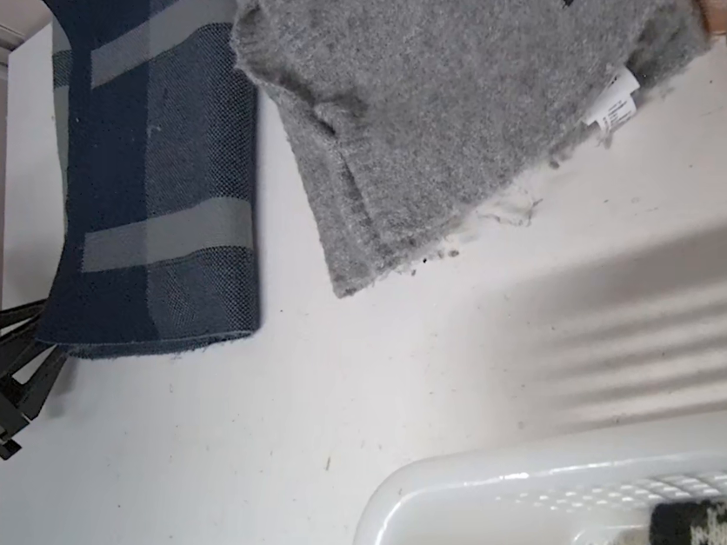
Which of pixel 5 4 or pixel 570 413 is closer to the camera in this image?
pixel 570 413

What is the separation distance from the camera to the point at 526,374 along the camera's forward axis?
0.285 m

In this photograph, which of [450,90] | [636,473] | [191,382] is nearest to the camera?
[636,473]

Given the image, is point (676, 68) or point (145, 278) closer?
point (676, 68)

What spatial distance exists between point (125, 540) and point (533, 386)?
14.37 inches

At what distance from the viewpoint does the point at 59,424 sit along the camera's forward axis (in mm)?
586

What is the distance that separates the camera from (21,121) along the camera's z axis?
2.349 ft

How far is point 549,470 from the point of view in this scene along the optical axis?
164 mm

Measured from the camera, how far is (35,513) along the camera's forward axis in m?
0.594

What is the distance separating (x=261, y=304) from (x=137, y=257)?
0.121 meters

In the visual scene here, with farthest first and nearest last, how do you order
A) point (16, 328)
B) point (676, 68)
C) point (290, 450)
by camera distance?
1. point (16, 328)
2. point (290, 450)
3. point (676, 68)

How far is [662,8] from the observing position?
0.218m

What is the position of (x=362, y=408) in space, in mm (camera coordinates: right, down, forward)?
(2, 76, 357)

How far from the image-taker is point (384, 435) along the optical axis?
13.47 inches

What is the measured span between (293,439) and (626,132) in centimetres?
26.6

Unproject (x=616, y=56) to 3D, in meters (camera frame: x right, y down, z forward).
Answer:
(0.104, -0.084, 0.231)

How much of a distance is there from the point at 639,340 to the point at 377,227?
0.450 ft

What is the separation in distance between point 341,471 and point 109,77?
367 millimetres

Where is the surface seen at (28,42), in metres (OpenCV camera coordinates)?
(-0.314, -0.209, 0.732)

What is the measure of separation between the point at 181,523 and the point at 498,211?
31.5 cm

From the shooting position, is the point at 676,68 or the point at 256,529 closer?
the point at 676,68

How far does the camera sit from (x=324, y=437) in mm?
374

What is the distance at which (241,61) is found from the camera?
0.366 meters
